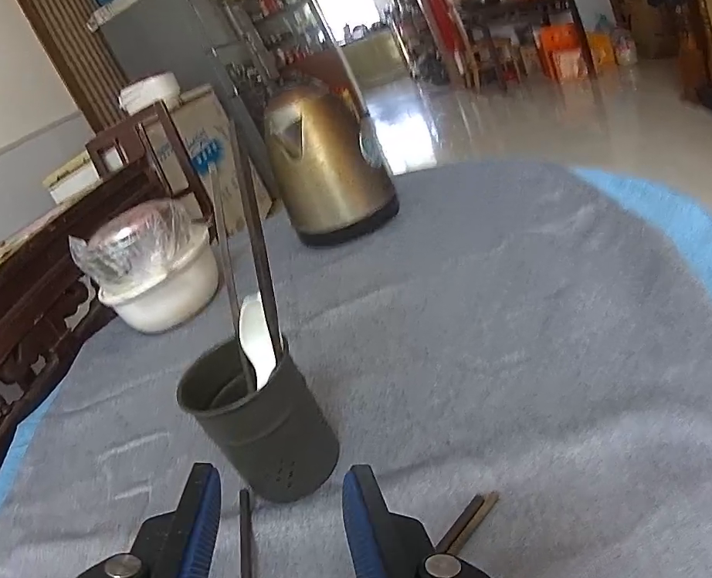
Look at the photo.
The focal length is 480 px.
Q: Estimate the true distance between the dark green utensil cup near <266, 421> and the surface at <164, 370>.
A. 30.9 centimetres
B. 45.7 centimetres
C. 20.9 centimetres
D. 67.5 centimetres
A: A
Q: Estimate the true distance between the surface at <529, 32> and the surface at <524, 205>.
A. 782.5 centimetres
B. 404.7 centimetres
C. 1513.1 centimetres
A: B
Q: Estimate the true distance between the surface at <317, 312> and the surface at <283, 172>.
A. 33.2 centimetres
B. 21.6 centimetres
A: B
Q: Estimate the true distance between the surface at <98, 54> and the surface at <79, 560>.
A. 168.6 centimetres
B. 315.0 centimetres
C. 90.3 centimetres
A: B
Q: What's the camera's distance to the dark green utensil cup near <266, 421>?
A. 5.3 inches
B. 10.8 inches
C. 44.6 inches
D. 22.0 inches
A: B
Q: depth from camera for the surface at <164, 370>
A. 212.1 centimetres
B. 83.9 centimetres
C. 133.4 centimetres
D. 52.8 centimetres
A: D
